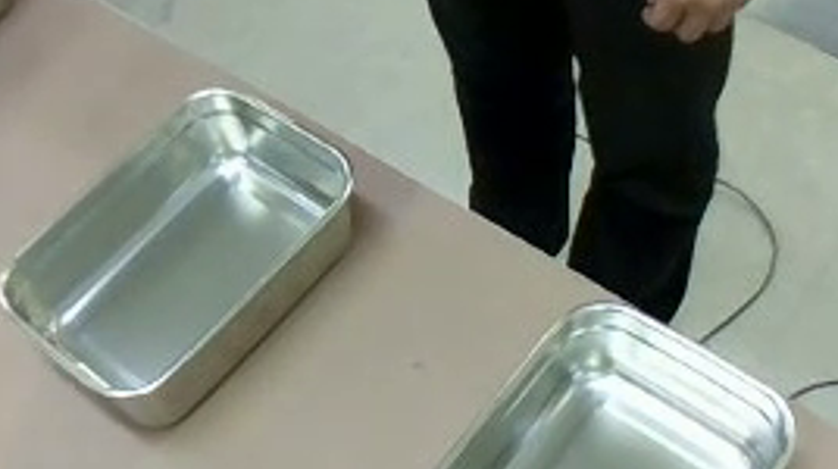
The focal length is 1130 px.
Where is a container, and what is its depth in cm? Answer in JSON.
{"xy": [170, 267], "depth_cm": 65.1}
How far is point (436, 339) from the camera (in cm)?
60.2
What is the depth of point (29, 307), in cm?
60.9
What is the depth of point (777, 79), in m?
1.830
